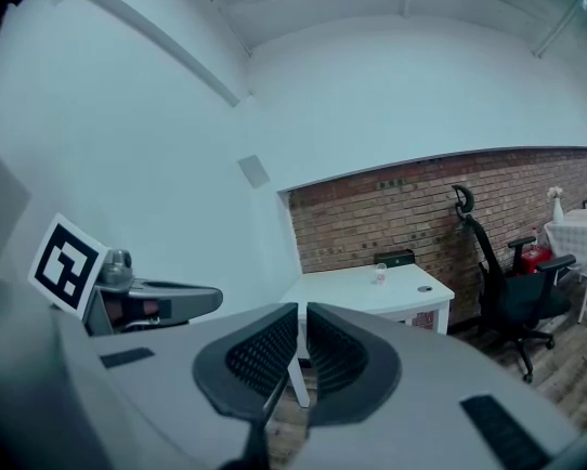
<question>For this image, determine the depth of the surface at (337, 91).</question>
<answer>0.940 meters</answer>
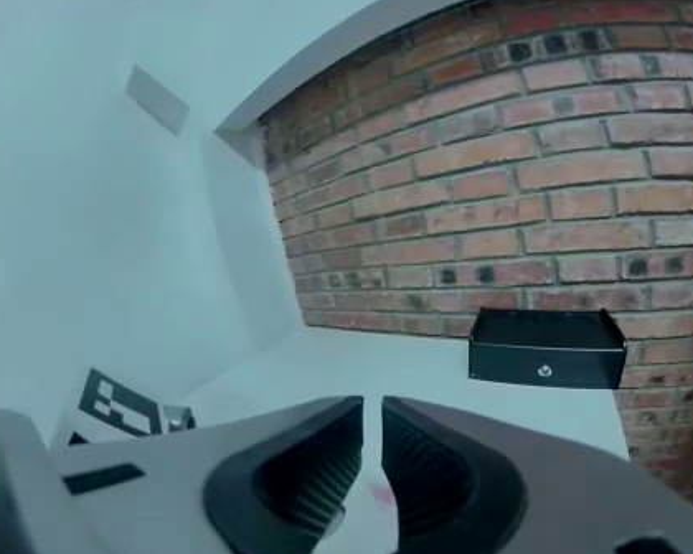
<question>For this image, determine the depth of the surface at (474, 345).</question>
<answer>0.359 meters</answer>
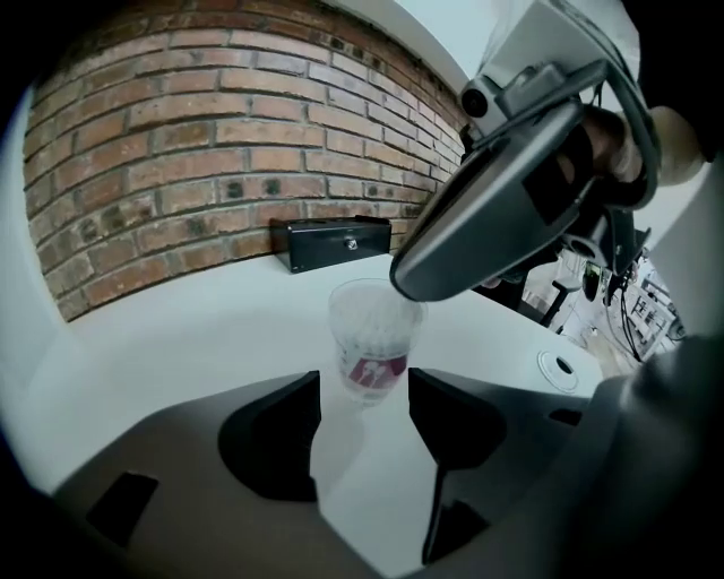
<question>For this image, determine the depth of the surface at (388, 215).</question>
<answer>0.559 meters</answer>
